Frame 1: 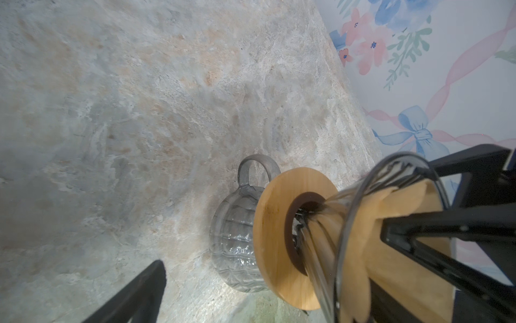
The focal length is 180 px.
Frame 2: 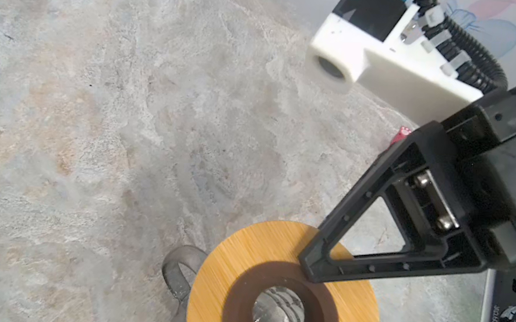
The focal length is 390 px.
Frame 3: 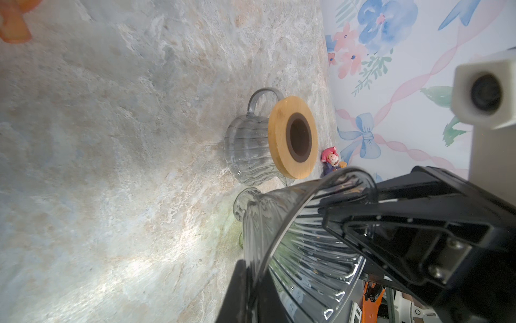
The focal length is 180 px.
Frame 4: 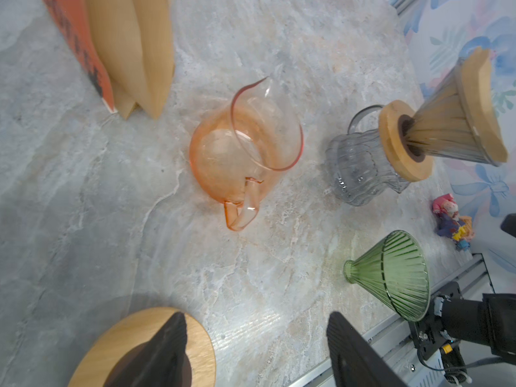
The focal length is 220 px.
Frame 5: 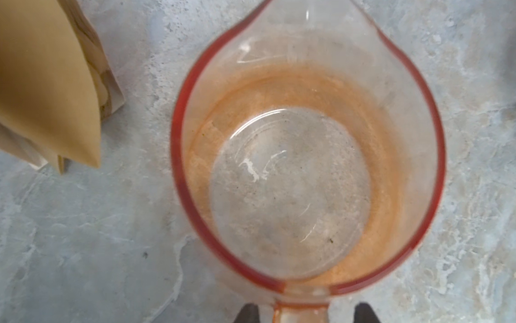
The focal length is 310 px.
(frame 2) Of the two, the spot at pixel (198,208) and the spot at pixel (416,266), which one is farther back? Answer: Farther: the spot at pixel (198,208)
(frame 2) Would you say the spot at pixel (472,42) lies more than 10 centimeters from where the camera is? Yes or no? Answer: yes
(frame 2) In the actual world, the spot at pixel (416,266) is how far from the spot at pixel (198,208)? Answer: 21.6 centimeters or so.
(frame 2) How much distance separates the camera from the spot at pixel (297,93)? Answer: It's 48.9 centimeters away.
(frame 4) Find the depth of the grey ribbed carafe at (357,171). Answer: Roughly 29.9 centimeters.
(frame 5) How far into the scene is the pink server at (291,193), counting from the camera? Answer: Estimated at 16.5 centimeters.
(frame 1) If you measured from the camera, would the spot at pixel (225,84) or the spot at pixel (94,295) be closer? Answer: the spot at pixel (94,295)
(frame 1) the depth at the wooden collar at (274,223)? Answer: Roughly 12.9 centimeters.
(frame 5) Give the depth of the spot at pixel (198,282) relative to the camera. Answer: Looks like 15.9 centimeters.
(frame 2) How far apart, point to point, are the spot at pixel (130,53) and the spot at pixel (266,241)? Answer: Looks like 29.3 centimeters.
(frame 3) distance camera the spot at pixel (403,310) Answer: Close to 101.5 centimeters.
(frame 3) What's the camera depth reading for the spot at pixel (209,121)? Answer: 26.7 centimeters or so.
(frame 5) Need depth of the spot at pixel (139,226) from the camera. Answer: Looks like 16.6 centimeters.
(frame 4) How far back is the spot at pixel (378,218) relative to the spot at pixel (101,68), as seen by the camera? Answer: About 20.6 centimeters further away.
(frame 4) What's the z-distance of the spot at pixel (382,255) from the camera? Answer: Around 23.8 centimeters.
